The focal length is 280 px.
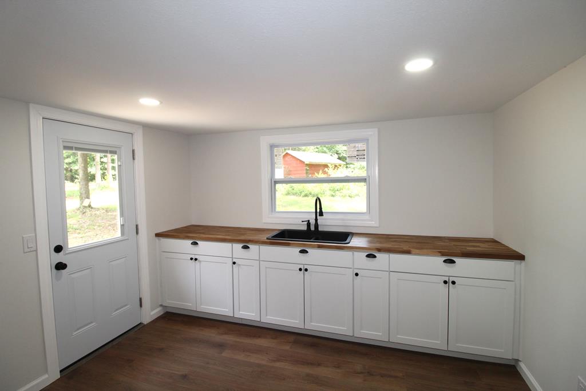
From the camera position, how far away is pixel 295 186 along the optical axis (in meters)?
3.46

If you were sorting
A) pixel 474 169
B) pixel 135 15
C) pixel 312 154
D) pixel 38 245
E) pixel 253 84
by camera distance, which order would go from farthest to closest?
pixel 312 154
pixel 474 169
pixel 38 245
pixel 253 84
pixel 135 15

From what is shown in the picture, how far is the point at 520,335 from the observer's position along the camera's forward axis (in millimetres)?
2193

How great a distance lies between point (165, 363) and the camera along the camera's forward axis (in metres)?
2.41

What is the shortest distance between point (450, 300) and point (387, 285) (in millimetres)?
513

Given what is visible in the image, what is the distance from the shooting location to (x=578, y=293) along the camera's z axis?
5.06ft

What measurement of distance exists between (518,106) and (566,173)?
31.6 inches

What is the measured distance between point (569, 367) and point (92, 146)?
3924 millimetres

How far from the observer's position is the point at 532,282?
2041 millimetres

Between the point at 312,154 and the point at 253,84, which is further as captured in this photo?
the point at 312,154

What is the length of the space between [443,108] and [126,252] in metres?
3.45

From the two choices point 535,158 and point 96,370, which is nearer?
point 535,158

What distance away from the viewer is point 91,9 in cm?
100

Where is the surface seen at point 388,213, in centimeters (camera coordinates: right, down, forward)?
(105, 20, 305)

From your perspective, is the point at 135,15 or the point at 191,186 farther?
the point at 191,186

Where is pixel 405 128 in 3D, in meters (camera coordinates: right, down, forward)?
(1.21, -0.72, 2.96)

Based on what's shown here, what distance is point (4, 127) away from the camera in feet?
6.44

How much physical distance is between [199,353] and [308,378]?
104 centimetres

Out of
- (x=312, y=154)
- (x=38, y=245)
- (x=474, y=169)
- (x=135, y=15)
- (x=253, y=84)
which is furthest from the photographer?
(x=312, y=154)

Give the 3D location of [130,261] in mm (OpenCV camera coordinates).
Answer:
(-1748, 707, 2959)

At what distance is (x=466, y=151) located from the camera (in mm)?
2781

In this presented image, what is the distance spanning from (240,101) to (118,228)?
6.21 feet

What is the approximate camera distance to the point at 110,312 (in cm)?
272
